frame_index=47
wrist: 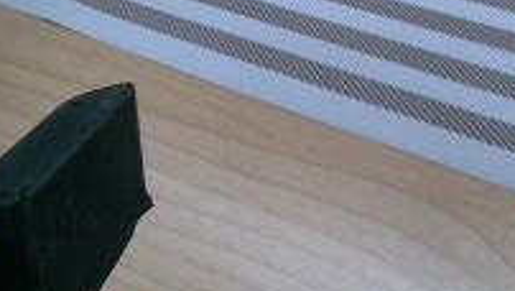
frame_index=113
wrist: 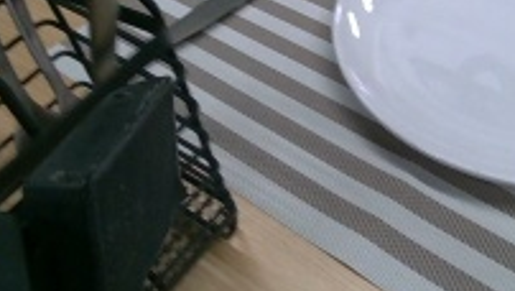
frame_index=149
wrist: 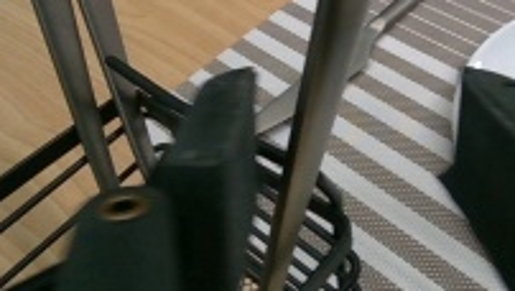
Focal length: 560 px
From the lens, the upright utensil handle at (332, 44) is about 8.0 cm away.
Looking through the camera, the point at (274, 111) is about 30.2 cm away.
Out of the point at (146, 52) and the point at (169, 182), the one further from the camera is the point at (146, 52).
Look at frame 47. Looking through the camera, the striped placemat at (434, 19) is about 22.6 cm away.
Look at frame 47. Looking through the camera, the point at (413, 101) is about 20.7 cm away.
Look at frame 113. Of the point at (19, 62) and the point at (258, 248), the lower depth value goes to the point at (258, 248).
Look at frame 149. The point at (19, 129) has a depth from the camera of 33.0 cm.
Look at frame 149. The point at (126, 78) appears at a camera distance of 14.1 cm.
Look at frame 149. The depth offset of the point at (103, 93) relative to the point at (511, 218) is 26.1 cm.
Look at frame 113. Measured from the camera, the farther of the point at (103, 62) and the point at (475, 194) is the point at (475, 194).
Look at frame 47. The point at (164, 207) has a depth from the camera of 20.1 cm.
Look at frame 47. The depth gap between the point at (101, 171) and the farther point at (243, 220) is 11.1 cm.
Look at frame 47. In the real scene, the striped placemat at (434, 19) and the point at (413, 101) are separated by 4.4 cm, point to point.
